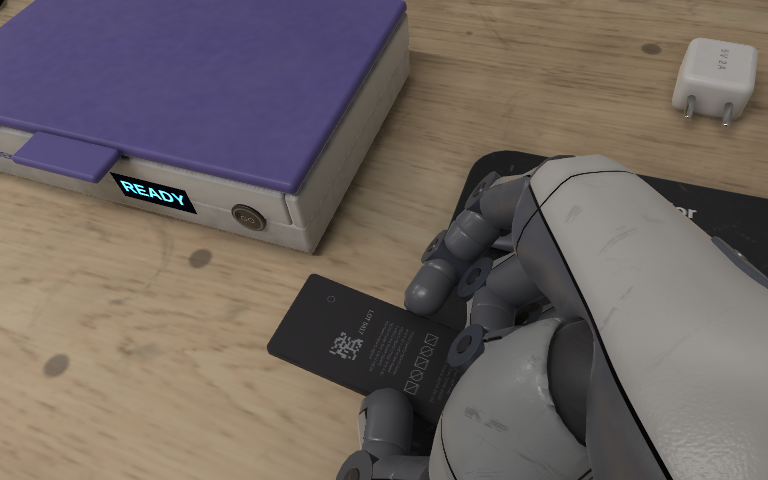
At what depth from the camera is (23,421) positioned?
0.240m

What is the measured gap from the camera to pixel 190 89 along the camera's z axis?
28.3 cm

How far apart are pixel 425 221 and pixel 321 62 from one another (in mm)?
97

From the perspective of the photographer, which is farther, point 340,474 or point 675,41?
point 675,41

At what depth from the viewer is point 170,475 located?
22.1cm

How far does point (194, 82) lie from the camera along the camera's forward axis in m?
0.286

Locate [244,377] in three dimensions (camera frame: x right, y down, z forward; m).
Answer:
(-0.060, 0.060, 0.244)

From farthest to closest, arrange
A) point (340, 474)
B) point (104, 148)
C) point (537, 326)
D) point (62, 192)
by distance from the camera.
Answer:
1. point (62, 192)
2. point (104, 148)
3. point (340, 474)
4. point (537, 326)

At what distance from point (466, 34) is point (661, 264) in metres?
0.327

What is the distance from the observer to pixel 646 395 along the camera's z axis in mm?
77

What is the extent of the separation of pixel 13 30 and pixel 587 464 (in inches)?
14.98

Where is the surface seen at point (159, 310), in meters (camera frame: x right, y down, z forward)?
(-0.107, 0.034, 0.268)

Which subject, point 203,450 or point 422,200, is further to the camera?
point 422,200

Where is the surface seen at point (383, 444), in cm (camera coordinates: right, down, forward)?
(0.0, 5.5, 15.2)

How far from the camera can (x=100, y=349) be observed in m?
0.258

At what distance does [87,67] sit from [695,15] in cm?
38.0

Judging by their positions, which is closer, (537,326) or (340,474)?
(537,326)

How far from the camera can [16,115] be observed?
0.921 feet

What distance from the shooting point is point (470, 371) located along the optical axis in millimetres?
109

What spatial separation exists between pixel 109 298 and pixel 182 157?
3.22 inches

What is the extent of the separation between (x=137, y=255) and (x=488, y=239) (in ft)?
0.631

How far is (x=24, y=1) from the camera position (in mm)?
462

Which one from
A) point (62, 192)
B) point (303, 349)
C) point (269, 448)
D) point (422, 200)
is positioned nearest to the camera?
point (303, 349)
